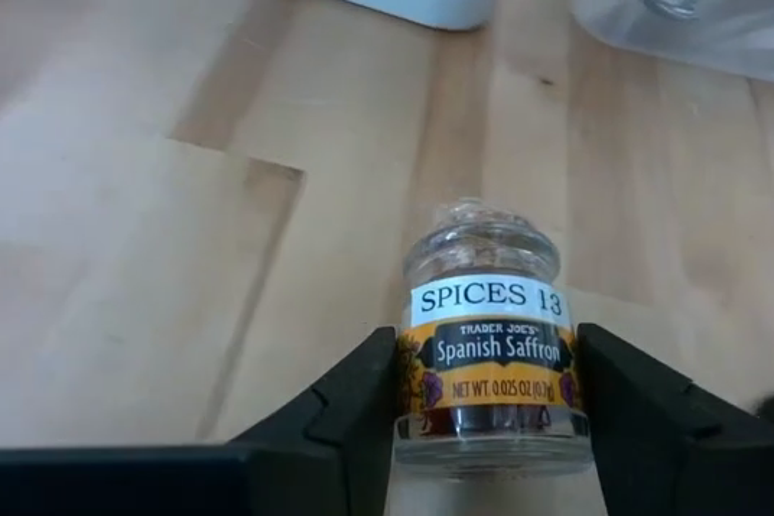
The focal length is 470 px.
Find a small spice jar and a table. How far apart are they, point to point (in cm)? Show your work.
Small spice jar: pixel (485, 340), depth ≈ 8.6 cm
Table: pixel (149, 247), depth ≈ 11.7 cm
Gap across the image ≈ 8.3 cm
Depth gap = 11.7 − 8.6 = 3.1 cm
Distance = √(gap across the image² + depth gap²) = √(8.3² + 3.1²) = 8.9 cm
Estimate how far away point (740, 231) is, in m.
0.160
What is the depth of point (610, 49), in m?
0.193
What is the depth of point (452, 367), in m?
0.085
